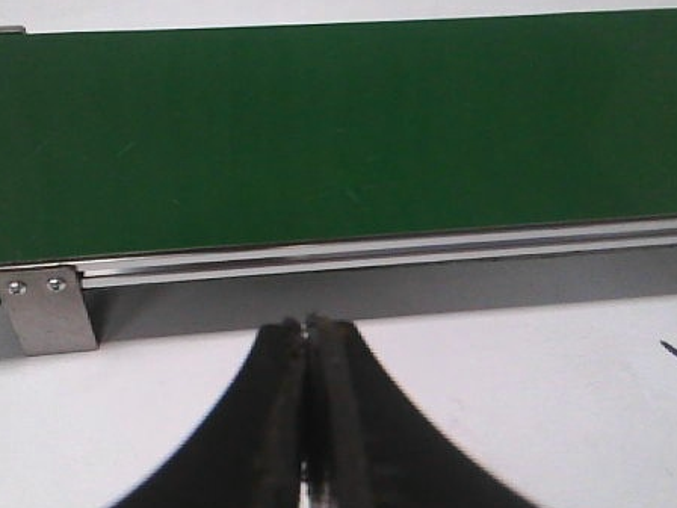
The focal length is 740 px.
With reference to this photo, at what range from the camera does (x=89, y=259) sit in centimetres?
30.6

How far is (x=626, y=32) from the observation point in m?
0.426

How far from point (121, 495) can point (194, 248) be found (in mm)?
106

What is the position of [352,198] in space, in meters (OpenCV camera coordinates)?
(0.007, -0.025, 0.337)

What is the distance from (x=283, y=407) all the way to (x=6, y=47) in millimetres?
353

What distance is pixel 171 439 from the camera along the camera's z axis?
1.101 feet

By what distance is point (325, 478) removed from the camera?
89 mm

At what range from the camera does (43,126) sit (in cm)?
34.6

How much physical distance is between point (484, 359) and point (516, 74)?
0.151 m

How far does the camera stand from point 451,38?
41.0cm

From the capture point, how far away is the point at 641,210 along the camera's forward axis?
34.6cm

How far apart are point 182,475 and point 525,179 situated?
0.303 m

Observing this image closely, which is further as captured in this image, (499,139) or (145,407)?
(499,139)

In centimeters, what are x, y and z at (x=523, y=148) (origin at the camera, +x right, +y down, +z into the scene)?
(9.0, -5.1, 36.5)

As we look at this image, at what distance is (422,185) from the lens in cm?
34.4

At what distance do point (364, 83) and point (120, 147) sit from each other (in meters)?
0.129

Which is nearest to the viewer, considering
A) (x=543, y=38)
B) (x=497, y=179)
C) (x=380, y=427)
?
(x=380, y=427)

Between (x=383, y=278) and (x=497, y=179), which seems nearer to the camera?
(x=497, y=179)

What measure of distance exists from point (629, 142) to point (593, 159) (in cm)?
2.4

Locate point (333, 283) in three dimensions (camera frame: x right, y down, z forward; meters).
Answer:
(-0.003, 0.015, 0.394)

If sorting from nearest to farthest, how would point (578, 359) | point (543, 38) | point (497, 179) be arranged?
point (497, 179) < point (578, 359) < point (543, 38)

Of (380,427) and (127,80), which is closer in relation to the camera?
(380,427)

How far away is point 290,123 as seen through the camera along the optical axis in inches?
14.23
